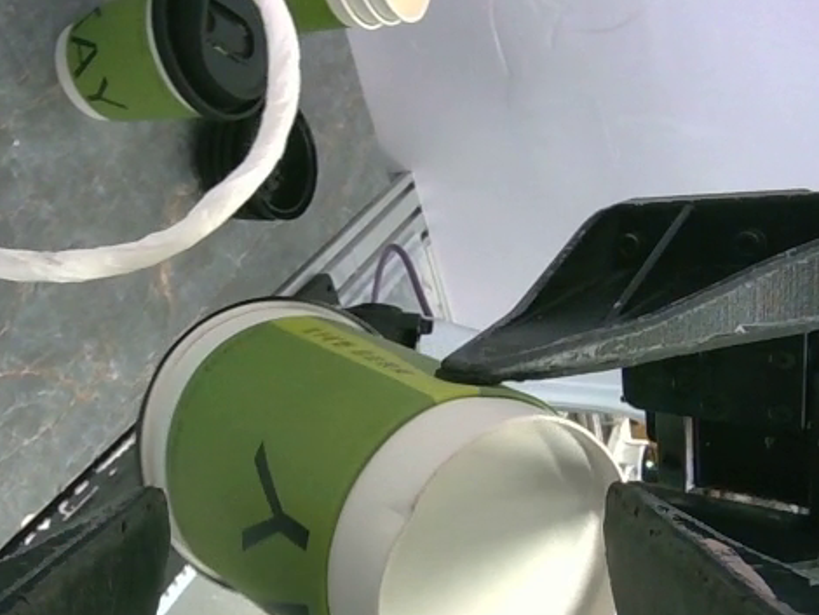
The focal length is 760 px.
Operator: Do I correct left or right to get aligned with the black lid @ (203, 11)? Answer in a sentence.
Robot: To center on the black lid @ (203, 11), the arm must translate left.
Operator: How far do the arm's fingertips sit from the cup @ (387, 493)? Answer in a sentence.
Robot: The cup @ (387, 493) lies roughly 2.3 cm from the fingertips.
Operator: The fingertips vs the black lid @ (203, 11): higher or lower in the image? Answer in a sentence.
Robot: The fingertips are lower in the image.
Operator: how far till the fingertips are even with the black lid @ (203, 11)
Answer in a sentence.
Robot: In the gripper's forward direction, the gap from the tips to the black lid @ (203, 11) measures 33.1 cm.
